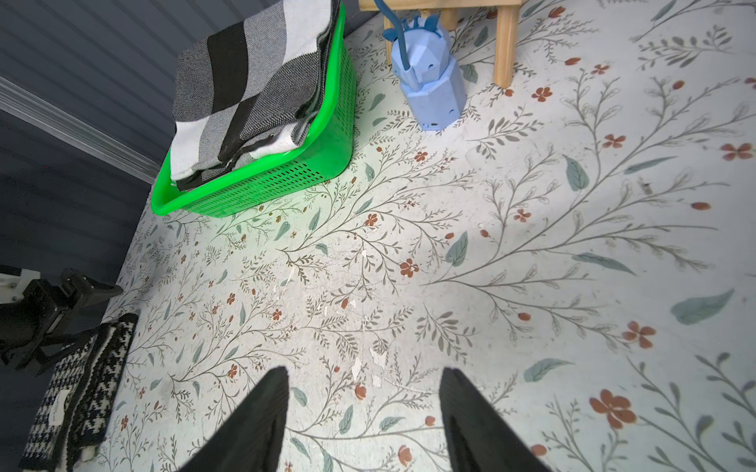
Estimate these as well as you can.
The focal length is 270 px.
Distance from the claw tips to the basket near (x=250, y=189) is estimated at 0.357 m.
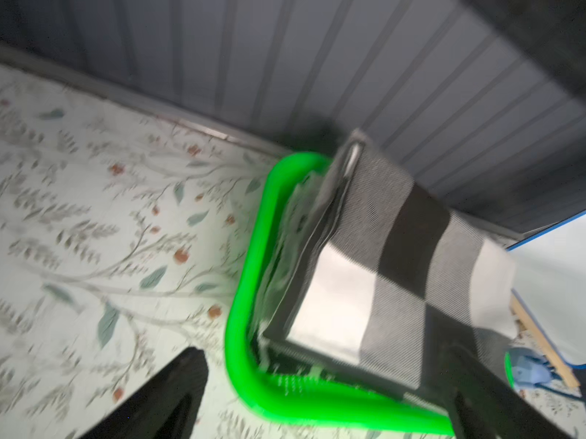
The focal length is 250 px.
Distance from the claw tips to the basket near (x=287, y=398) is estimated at 0.148 m.
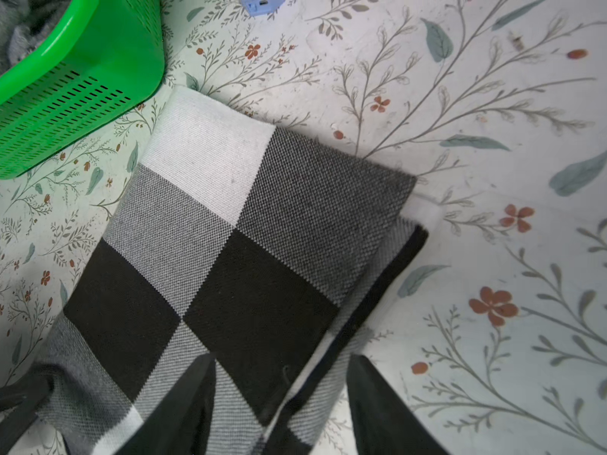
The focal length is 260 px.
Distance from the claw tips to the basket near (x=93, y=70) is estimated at 0.271 m.
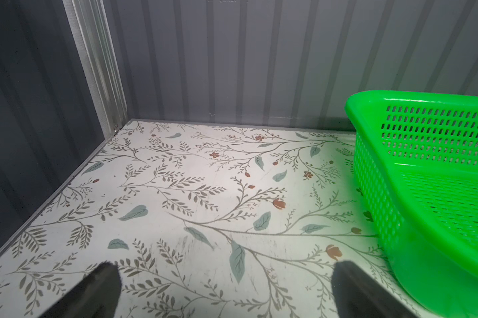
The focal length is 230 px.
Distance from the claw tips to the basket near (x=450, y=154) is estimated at 0.382 m.
